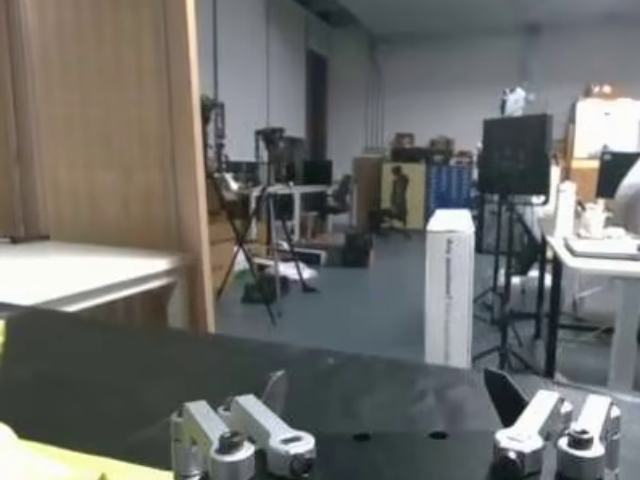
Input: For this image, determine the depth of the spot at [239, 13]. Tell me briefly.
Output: The spot at [239, 13] appears at a camera distance of 688 centimetres.
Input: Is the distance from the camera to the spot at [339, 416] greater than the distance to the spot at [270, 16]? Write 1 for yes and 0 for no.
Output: 0
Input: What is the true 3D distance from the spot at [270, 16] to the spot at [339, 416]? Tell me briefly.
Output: The 3D distance between the spot at [270, 16] and the spot at [339, 416] comes to 755 centimetres.
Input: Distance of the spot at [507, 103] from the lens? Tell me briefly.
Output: In camera coordinates, the spot at [507, 103] has a depth of 365 centimetres.
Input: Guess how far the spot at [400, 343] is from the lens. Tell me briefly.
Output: From the lens, the spot at [400, 343] is about 309 centimetres away.
